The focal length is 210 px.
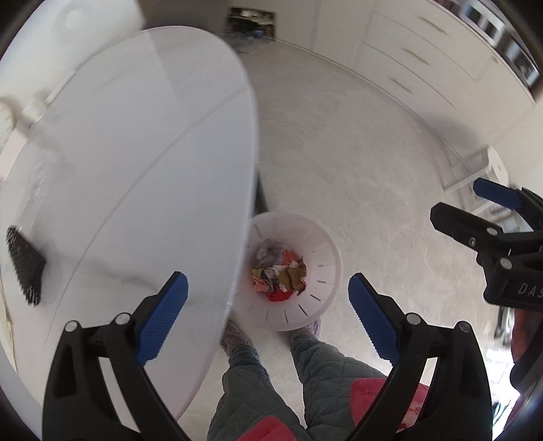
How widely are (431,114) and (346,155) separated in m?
0.813

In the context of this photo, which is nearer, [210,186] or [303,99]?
[210,186]

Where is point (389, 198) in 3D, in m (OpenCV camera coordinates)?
(0.635, -0.123, 0.964)

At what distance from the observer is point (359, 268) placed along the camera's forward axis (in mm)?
885

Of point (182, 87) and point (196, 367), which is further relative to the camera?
point (182, 87)

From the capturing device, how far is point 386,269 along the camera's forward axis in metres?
0.876

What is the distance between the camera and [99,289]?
0.181m

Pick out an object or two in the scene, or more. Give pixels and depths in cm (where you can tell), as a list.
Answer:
- white slotted bin [319, 271]: 46.2 cm
- black brush [25, 265]
- white oval table [118, 176]: 21.7 cm

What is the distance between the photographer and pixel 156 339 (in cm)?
7.0

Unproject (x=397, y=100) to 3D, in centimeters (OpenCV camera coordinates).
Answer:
(93.8, -88.9, 111.1)

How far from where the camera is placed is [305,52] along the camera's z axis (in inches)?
50.68

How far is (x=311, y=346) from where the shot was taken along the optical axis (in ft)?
1.973

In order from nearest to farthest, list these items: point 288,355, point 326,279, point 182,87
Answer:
point 182,87 < point 326,279 < point 288,355

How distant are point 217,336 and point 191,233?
105 millimetres

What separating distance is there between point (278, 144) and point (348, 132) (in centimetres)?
42.6

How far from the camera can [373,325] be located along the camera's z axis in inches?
3.11

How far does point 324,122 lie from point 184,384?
126.3 centimetres

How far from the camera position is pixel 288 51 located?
4.251 feet
